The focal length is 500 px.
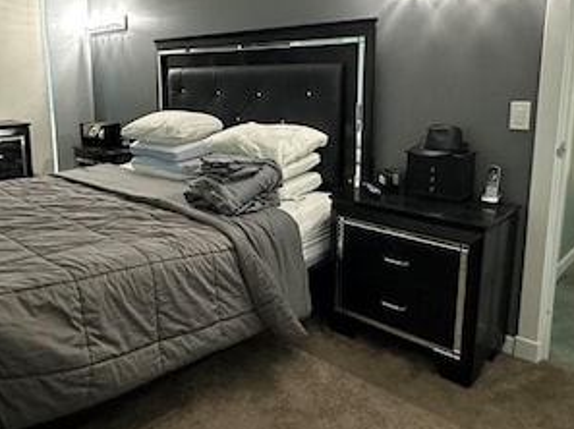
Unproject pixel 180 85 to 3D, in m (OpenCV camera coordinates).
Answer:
(-0.86, -1.03, 3.81)

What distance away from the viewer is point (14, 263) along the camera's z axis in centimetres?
173

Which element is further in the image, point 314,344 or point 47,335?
point 314,344

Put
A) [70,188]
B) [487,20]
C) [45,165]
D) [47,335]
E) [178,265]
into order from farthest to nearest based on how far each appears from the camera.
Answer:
[45,165] > [70,188] > [487,20] > [178,265] > [47,335]

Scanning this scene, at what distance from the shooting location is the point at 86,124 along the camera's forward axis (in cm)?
441

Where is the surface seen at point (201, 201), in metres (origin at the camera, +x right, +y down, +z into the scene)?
(-0.42, -0.07, 2.37)

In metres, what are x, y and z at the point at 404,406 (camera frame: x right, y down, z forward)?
(0.46, 0.77, 2.19)

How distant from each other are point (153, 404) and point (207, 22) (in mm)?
2672

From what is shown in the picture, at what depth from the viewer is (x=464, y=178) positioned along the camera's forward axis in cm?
250

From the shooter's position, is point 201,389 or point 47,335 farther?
point 201,389

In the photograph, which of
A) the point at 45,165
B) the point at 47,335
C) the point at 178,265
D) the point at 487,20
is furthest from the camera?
the point at 45,165

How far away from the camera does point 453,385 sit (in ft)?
7.70

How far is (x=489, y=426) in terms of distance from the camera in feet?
6.90

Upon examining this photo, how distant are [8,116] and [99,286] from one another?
137 inches

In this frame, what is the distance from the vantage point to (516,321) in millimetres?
2591

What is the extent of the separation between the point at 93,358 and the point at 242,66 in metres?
2.31

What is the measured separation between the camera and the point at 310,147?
111 inches

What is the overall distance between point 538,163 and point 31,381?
7.27ft

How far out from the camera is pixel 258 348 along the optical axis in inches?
101

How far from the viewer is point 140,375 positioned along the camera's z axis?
1.79 metres

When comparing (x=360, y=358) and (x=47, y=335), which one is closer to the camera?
(x=47, y=335)

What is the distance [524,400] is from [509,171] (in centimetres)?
101

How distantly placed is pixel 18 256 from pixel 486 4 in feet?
7.64
